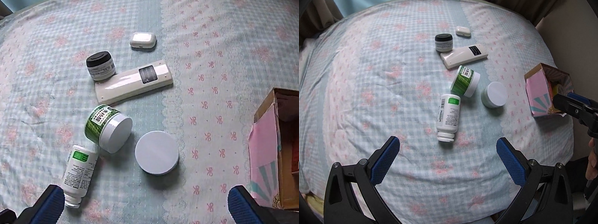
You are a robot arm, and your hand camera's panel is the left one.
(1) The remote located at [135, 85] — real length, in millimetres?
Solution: It comes to about 154 millimetres.
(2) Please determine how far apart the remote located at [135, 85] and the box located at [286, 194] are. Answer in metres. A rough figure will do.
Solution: Roughly 0.35 metres in a straight line.
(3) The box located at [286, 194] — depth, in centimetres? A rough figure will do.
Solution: 26 centimetres or so.
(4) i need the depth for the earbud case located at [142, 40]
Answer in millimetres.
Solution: Roughly 398 millimetres from the viewpoint.
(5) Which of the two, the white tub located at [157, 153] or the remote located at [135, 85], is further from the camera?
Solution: The remote is more distant.
